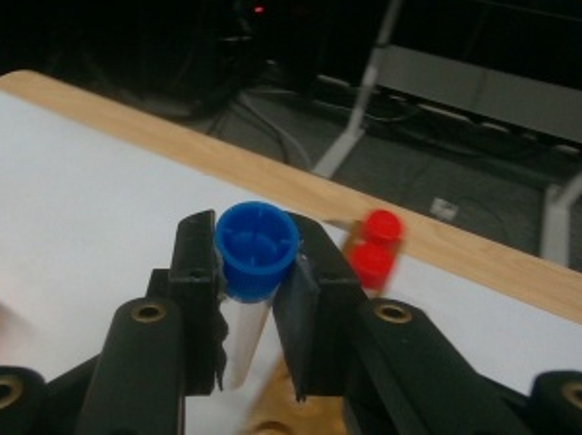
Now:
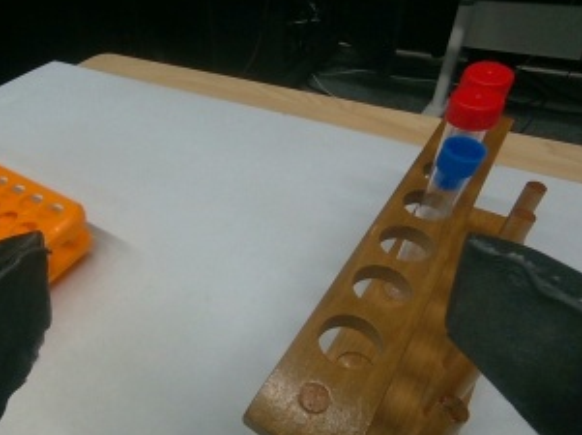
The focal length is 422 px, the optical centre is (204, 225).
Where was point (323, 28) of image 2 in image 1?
[253, 46]
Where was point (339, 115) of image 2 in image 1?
[257, 174]
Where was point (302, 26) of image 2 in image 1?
[233, 42]
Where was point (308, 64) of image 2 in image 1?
[236, 80]
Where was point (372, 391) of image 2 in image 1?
out of view
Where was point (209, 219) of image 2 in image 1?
[121, 297]
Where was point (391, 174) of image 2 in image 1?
hidden
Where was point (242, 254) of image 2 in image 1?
hidden
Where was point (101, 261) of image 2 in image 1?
[0, 346]
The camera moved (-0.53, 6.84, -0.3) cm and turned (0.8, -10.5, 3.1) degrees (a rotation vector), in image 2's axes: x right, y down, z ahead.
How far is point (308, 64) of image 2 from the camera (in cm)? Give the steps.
Match in image 1: (236, 80)
Lens distortion: small
Without the rotation = (236, 80) rotated by (-0.8, 10.5, -3.1) degrees = (307, 79)
Parallax in y = 79 - 64 = 15 px
Pixels from centre = 79 - 225 = -146 px
Depth = (focal length * move down - pixels from centre * move ahead) / parallax = (422 * 6.84 - (-146) * (-0.3)) / 15 = (2886.48 - 43.8) / 15 = 2842.68 / 15 = 189.5 cm
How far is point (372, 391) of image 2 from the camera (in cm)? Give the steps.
Match in image 1: out of view, so can't triangulate
Depth by eye ≈ 13.8 cm
